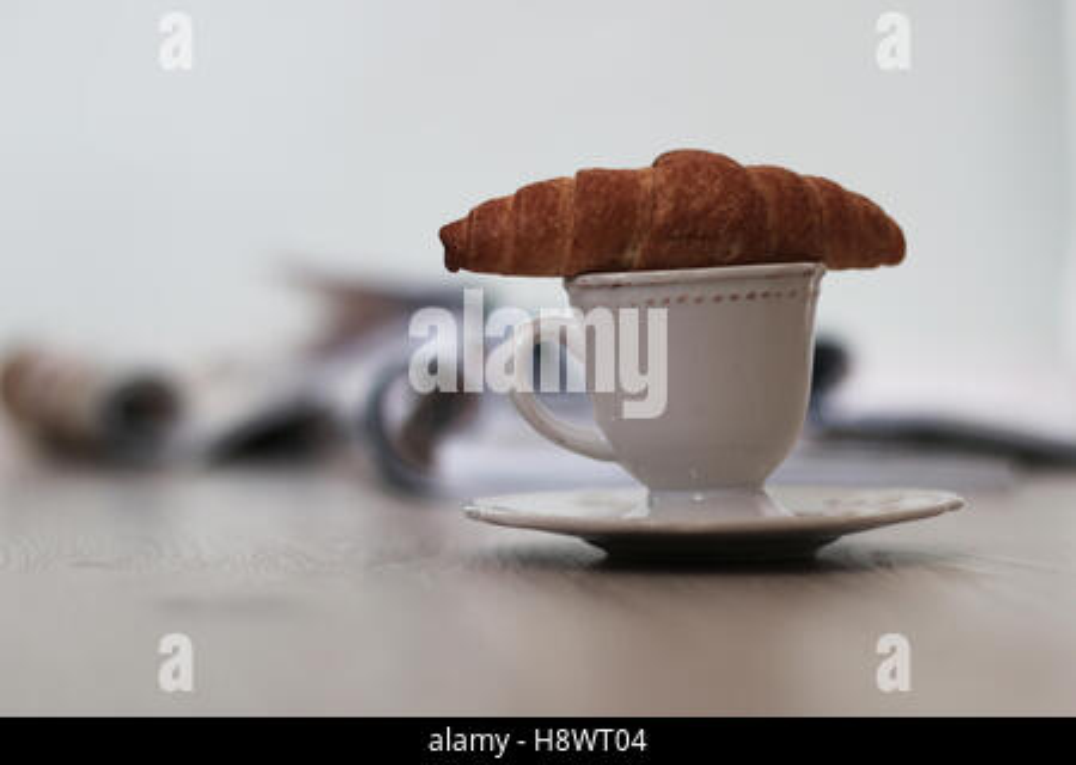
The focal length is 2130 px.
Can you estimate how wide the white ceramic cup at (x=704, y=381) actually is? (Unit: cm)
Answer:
7.9
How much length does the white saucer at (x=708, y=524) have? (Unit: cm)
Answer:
14.7
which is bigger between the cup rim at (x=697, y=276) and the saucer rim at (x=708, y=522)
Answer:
saucer rim
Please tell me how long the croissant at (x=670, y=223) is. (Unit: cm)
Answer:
13.4
